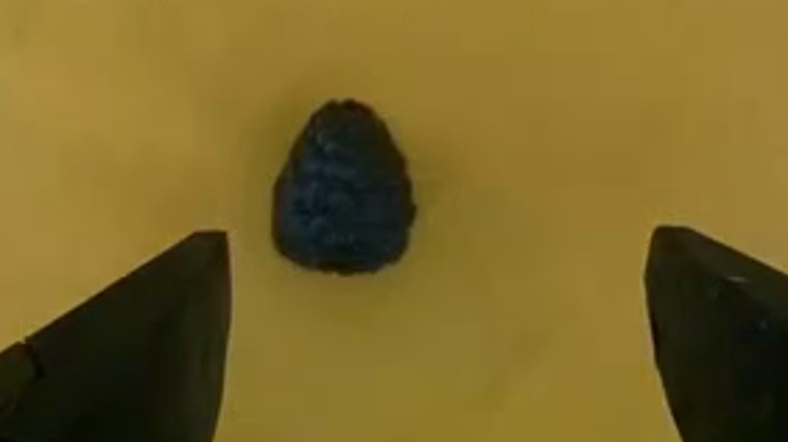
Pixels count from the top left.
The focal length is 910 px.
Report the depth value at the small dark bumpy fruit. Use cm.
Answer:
Depth: 14.2 centimetres.
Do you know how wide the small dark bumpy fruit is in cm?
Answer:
Roughly 2.2 centimetres.
